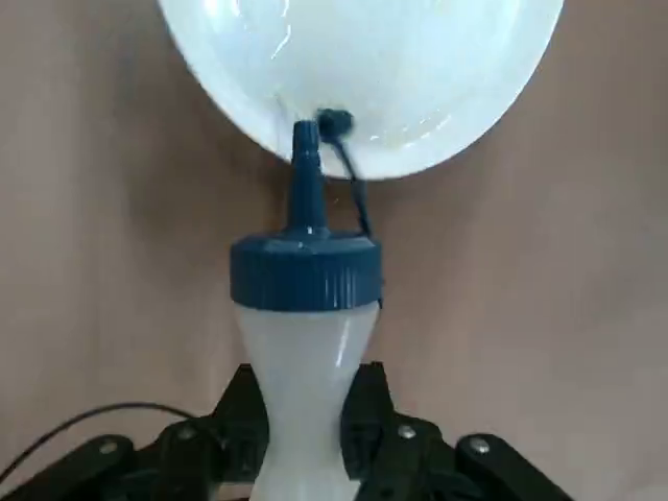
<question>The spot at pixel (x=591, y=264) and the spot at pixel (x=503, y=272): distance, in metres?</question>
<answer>about 0.079 metres</answer>
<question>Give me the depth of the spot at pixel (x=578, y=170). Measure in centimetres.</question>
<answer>about 26.1 centimetres</answer>
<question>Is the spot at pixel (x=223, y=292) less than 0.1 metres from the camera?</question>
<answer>no</answer>
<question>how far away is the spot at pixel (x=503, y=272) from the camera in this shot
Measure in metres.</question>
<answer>about 0.279 metres</answer>
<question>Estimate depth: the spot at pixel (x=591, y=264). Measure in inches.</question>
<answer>about 11.8 inches</answer>
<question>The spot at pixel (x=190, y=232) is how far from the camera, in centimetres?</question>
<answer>about 20.9 centimetres</answer>
